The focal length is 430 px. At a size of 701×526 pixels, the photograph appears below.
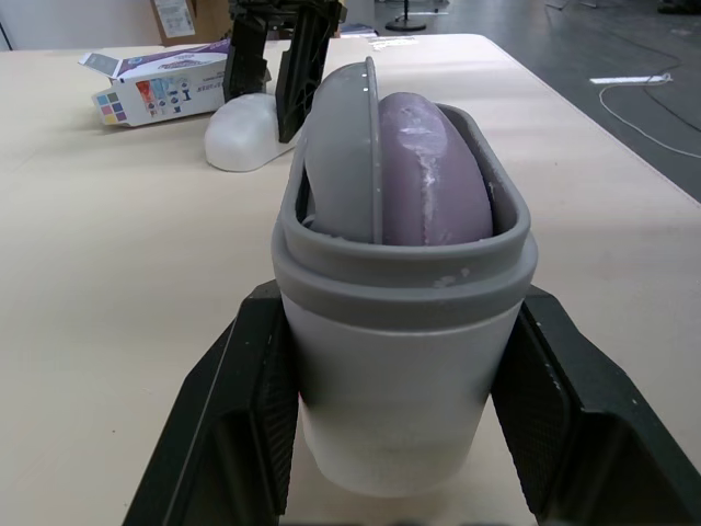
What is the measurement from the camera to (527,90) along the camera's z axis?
1.186 feet

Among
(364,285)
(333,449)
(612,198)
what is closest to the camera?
(364,285)

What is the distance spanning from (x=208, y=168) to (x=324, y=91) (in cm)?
21.0

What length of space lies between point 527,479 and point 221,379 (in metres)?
0.054

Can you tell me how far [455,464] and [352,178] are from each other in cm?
6.5

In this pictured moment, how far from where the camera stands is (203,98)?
310mm

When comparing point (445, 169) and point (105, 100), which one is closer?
point (445, 169)

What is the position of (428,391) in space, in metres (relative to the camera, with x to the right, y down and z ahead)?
(0.013, 0.021, 0.069)

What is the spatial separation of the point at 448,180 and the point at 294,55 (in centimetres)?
21.8

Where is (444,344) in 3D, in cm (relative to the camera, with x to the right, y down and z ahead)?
(1.4, 1.2, 6.3)

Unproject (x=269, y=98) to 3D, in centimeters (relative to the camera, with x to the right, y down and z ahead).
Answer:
(-5.1, -10.4, 26.5)

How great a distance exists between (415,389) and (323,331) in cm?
1.8

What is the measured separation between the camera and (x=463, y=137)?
0.083 m

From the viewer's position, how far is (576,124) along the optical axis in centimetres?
30.3

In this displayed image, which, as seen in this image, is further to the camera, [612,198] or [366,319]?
[612,198]

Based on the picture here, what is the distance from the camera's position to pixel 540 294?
0.257 feet

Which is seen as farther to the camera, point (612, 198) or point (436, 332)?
point (612, 198)

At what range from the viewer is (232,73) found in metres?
0.286

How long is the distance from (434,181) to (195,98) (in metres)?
0.296

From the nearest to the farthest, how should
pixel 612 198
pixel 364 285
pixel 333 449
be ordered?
pixel 364 285, pixel 333 449, pixel 612 198

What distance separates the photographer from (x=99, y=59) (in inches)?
12.20

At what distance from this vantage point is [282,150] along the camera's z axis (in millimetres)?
268

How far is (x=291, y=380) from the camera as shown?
77 millimetres
